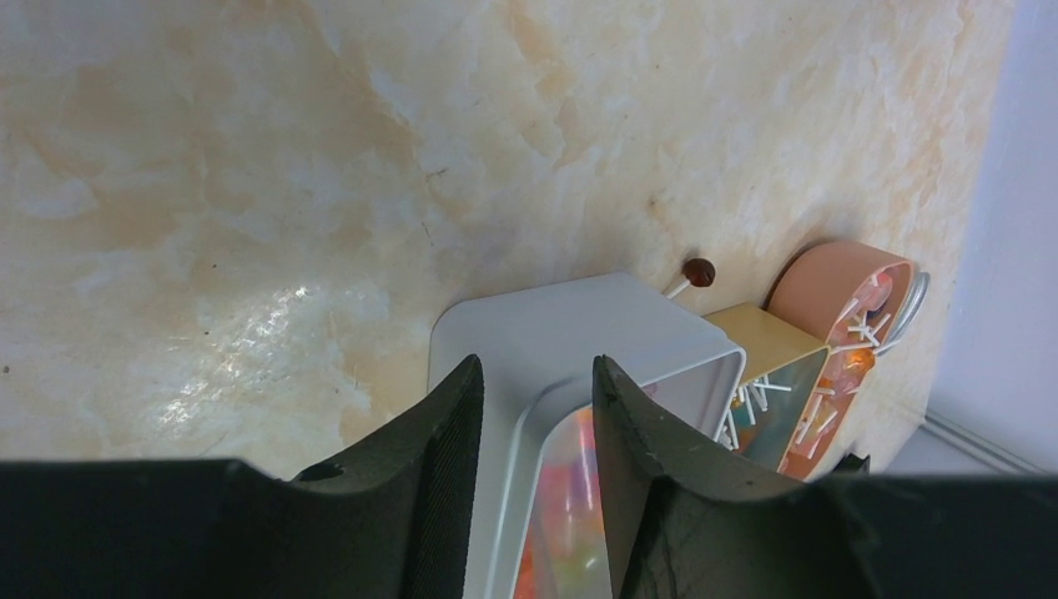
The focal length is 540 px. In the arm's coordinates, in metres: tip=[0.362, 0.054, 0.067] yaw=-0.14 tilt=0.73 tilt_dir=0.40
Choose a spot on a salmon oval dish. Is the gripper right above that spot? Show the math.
Salmon oval dish: pixel (830, 268)
Going straight down, the gripper lands at: (446, 297)
Error right in the picture ≈ 0.228 m
Error up in the picture ≈ -0.046 m (measured in the arm's xy plane; from this camera angle, the point appears above the landing spot)
Picture right, in the arm's axes = (cos(yaw), sin(yaw)) = (cos(-0.14), sin(-0.14)) = (0.990, -0.140)
Picture up, in the arm's axes = (-sin(yaw), cos(yaw)) = (0.140, 0.990)
Move = error right × picture right + error up × picture up = 0.228 × (0.990, -0.140) + (-0.046) × (0.140, 0.990) = (0.219, -0.077) m
Target = tip + move = (0.362, 0.054) + (0.219, -0.077) = (0.581, -0.023) m
Length of the move = √(0.219² + (-0.077)²) = 0.232 m
Lined up (within 0.02 m)? 0.232 ≥ 0.02, so no
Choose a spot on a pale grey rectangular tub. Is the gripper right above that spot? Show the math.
Pale grey rectangular tub: pixel (563, 318)
Going straight down, the gripper lands at: (446, 297)
Error right in the picture ≈ 0.033 m
Error up in the picture ≈ -0.010 m
Picture right, in the arm's axes = (cos(yaw), sin(yaw)) = (cos(-0.14), sin(-0.14)) = (0.990, -0.140)
Picture up, in the arm's axes = (-sin(yaw), cos(yaw)) = (0.140, 0.990)
Move = error right × picture right + error up × picture up = 0.033 × (0.990, -0.140) + (-0.010) × (0.140, 0.990) = (0.031, -0.015) m
Target = tip + move = (0.362, 0.054) + (0.031, -0.015) = (0.393, 0.039) m
Length of the move = √(0.031² + (-0.015)²) = 0.034 m
Lined up (within 0.02 m)? 0.034 ≥ 0.02, so no
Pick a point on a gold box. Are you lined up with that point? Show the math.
Gold box: pixel (762, 337)
Going straight down, the gripper lands at: (446, 297)
Error right in the picture ≈ 0.164 m
Error up in the picture ≈ -0.066 m
Picture right, in the arm's axes = (cos(yaw), sin(yaw)) = (cos(-0.14), sin(-0.14)) = (0.990, -0.140)
Picture up, in the arm's axes = (-sin(yaw), cos(yaw)) = (0.140, 0.990)
Move = error right × picture right + error up × picture up = 0.164 × (0.990, -0.140) + (-0.066) × (0.140, 0.990) = (0.153, -0.088) m
Target = tip + move = (0.362, 0.054) + (0.153, -0.088) = (0.515, -0.034) m
Length of the move = √(0.153² + (-0.088)²) = 0.177 m
Lined up (within 0.02 m)? 0.177 ≥ 0.02, so no
